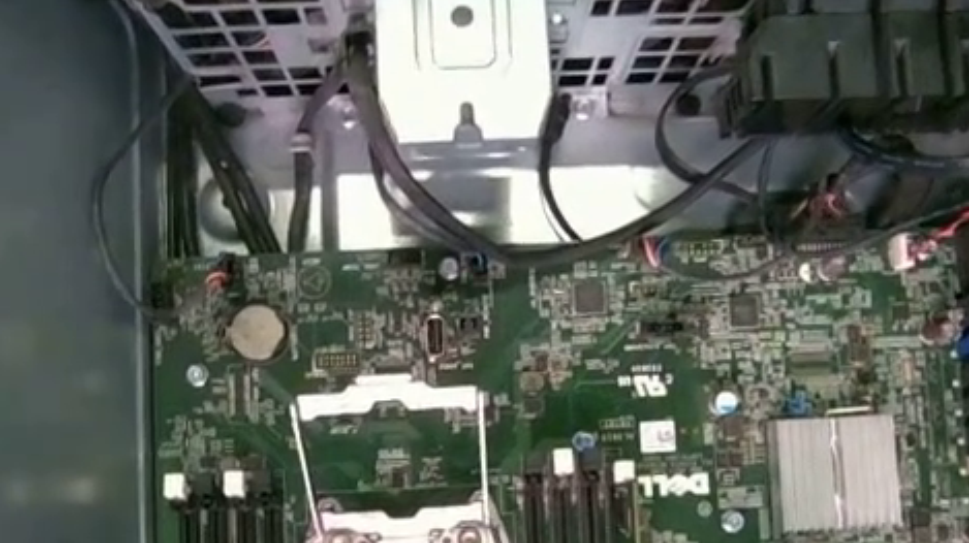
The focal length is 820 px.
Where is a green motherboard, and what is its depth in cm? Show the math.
Position in the image: (647, 444)
Edge pixels: (158, 540), (963, 540)
Size in the image = 963 - 158 = 805 px
Physical size ≈ 29.7 cm
Depth = focal length × physical size / size in the image = 820 × 29.7 / 805 = 30.3 cm
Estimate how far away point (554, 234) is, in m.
0.322
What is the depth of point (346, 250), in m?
0.306
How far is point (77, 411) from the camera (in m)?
0.247
